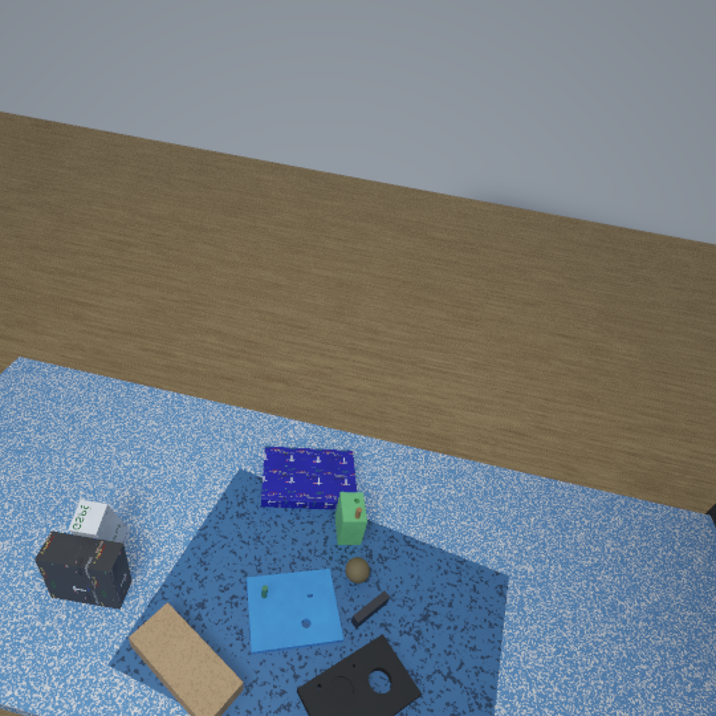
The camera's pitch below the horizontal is 38°.
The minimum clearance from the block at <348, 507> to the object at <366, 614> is 10.0 centimeters.
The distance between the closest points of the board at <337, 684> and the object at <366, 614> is 3.1 centimeters.
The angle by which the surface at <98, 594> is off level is 90°.
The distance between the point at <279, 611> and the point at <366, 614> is 14.2 centimeters.
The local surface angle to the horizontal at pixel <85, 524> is 19°.
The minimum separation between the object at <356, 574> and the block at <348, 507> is 3.9 centimeters.
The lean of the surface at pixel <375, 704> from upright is 90°.
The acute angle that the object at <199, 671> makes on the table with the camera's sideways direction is 36°.
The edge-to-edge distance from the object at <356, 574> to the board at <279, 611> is 2.5 centimeters.
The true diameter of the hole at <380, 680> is 3.5 centimeters.
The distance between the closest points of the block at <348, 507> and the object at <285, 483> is 1.2 centimeters.
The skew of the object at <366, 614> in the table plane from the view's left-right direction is 42°.
